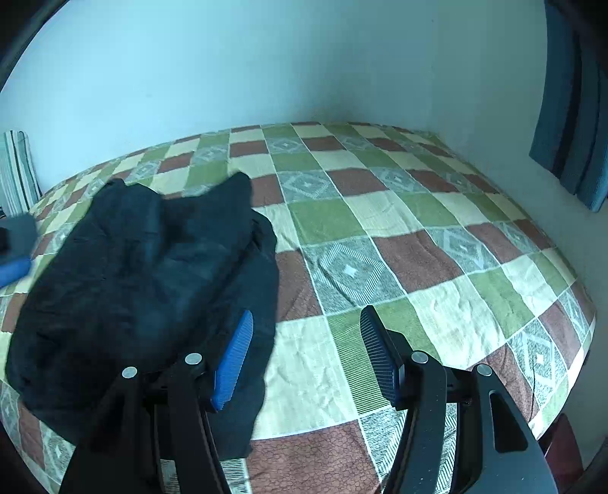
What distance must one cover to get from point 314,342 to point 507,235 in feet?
1.390

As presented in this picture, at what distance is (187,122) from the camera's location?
61.8 centimetres

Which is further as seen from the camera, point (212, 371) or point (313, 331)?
point (313, 331)

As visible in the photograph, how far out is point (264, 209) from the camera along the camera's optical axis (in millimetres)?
361

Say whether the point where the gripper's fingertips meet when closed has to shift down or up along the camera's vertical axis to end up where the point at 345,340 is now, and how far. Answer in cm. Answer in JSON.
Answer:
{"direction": "down", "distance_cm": 4.6}

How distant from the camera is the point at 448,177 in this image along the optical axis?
489mm

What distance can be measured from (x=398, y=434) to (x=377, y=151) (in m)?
0.599

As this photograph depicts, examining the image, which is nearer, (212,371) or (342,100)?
(212,371)

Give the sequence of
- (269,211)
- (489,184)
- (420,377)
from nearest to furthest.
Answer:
(420,377), (269,211), (489,184)

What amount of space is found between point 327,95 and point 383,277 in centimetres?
69.2

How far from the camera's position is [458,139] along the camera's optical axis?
26.85 inches

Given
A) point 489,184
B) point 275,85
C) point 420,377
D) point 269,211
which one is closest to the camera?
point 420,377

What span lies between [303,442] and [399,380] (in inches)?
5.17

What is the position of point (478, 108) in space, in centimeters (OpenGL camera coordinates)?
(60.8, 51.7, -54.1)

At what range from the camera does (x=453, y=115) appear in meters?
0.664

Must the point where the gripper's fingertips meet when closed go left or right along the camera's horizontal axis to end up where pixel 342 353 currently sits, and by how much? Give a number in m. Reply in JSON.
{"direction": "right", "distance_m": 0.031}

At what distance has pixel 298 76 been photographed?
0.601 meters

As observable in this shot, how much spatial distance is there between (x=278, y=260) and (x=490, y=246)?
349 mm

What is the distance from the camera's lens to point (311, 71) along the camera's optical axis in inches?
23.38

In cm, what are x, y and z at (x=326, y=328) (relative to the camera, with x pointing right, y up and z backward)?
(1.8, -7.2, -22.1)

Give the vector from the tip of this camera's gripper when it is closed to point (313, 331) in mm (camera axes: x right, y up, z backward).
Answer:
(5, -38, -89)

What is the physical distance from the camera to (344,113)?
0.715m

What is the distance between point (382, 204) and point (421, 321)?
0.729 feet

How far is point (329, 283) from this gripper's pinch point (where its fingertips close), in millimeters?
136

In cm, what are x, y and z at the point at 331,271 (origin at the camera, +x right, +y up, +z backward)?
(2.8, -2.0, -27.6)

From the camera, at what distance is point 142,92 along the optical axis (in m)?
0.489

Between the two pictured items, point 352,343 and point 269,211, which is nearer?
point 352,343
